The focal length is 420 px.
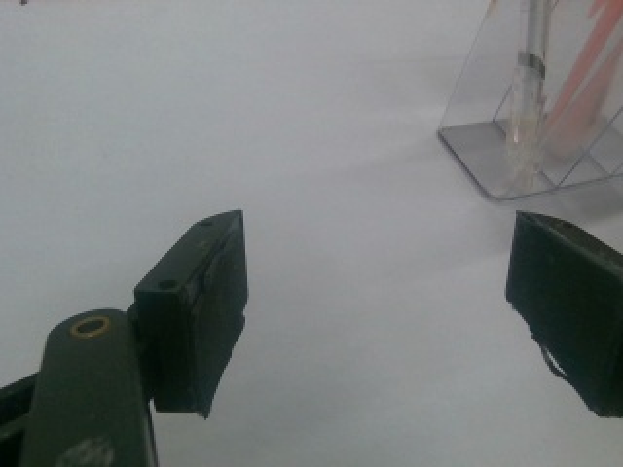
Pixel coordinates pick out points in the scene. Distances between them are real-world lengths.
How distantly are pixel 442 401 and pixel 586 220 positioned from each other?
0.132 metres

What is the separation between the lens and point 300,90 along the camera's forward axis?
0.247 m

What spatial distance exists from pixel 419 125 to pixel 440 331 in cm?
13.0

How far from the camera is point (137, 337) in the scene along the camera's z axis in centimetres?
7.0

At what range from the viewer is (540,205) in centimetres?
21.0

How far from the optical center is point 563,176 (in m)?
0.206

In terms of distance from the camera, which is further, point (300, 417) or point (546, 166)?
point (546, 166)

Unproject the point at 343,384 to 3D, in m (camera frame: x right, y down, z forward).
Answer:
(0.011, 0.051, 0.142)

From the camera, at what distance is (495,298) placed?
0.170m

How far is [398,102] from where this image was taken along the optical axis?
25.3cm

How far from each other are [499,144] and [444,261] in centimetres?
8.7

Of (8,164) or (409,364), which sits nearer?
(409,364)

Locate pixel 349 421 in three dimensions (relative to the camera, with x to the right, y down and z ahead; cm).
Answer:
(1.2, 6.0, 13.4)

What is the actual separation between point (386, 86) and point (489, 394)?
7.47 inches

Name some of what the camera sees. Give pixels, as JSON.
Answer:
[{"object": "clear pen", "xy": [528, 88]}]

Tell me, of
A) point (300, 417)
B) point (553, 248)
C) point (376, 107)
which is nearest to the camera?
point (553, 248)

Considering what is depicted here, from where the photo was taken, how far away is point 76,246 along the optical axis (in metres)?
0.164

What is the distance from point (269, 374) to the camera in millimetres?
141
